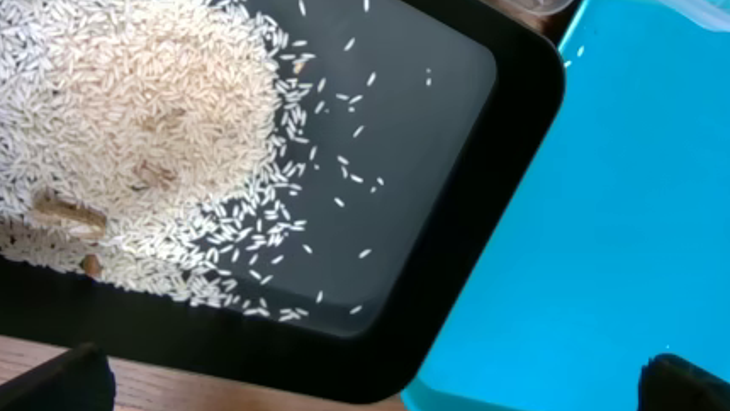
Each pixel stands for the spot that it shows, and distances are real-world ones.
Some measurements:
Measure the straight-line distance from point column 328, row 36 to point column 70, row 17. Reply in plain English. It comes to 100 millimeters.
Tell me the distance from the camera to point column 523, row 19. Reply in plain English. 256 millimeters.
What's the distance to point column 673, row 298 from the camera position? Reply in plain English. That's 358 millimeters.
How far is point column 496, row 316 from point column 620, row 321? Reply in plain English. About 93 millimeters apart.
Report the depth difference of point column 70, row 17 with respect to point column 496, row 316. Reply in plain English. Looks like -116 millimeters.
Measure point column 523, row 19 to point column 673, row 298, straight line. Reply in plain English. About 221 millimeters apart.
